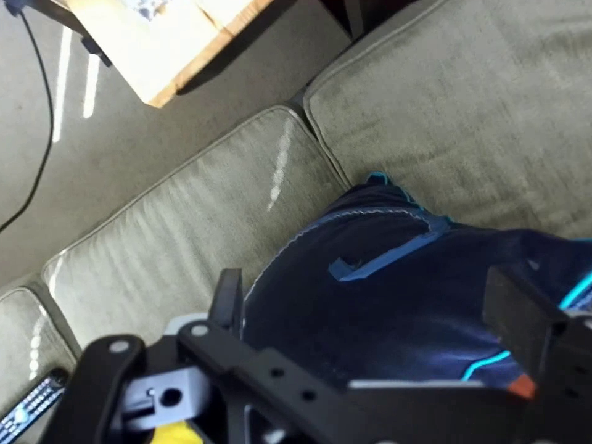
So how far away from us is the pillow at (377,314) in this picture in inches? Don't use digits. Fourteen inches
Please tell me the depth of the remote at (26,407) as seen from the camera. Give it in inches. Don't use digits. Thirty-two inches
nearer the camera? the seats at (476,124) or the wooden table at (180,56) The wooden table
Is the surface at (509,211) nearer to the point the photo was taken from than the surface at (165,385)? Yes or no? No
